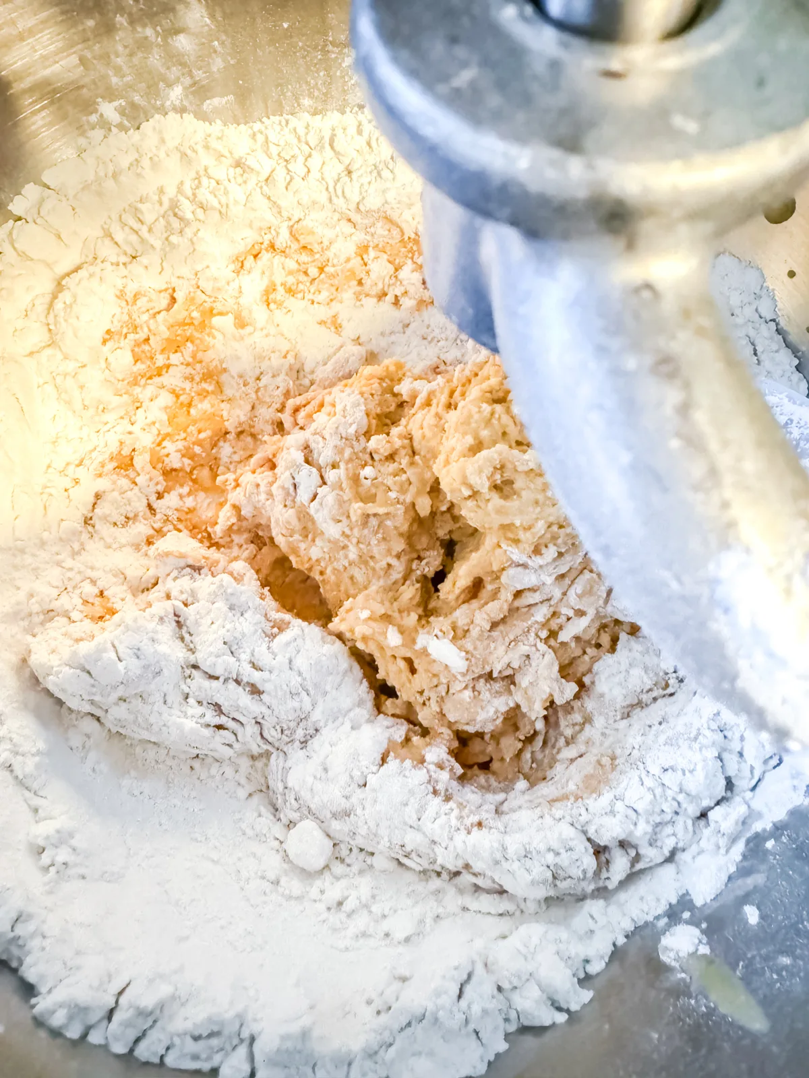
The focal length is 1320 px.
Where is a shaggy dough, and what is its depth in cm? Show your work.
Location: (435, 554)
Edges: (334, 386), (535, 774)
Size in pixels = sqrt((535 - 334)^2 + (774 - 386)^2) = 437 px
Real size: about 10.0 cm
Distance from the camera = focal length * real size / size in pixels = 1320 * 10.0 / 437 = 30.2 cm
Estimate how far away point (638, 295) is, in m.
0.164
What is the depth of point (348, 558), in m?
0.308
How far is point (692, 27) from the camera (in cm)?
16.2
